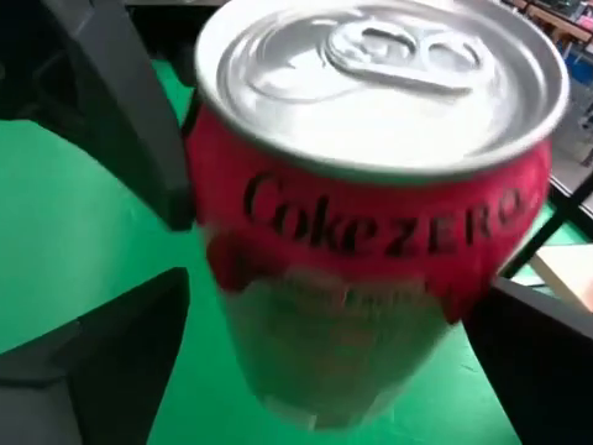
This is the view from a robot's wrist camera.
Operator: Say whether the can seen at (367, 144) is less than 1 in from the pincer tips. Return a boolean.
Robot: False
